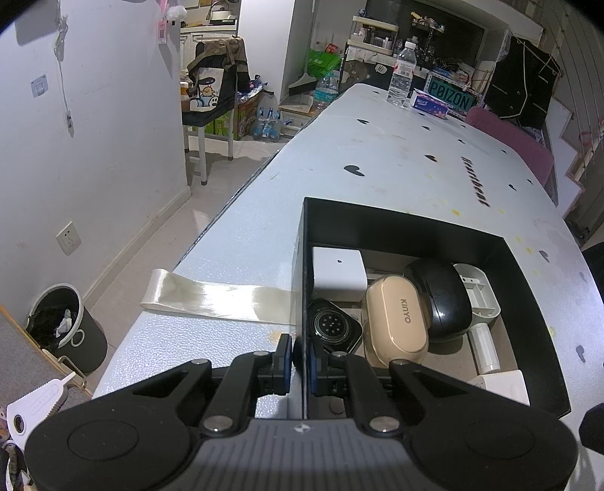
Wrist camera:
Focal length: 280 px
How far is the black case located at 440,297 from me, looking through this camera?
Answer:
20.4 cm
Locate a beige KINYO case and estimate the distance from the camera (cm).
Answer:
396,321, 17.7 cm
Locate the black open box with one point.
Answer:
400,229
